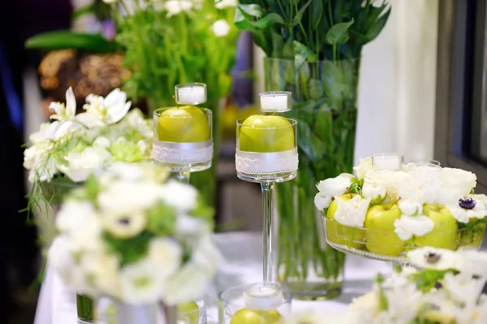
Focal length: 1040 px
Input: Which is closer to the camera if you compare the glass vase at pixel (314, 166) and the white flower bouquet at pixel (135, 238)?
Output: white flower bouquet
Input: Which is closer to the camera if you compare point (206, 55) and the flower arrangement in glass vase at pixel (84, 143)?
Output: flower arrangement in glass vase at pixel (84, 143)
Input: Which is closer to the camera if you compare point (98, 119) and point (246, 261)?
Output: point (98, 119)
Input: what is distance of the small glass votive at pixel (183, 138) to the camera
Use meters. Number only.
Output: 1.63
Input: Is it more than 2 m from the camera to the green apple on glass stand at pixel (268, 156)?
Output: no
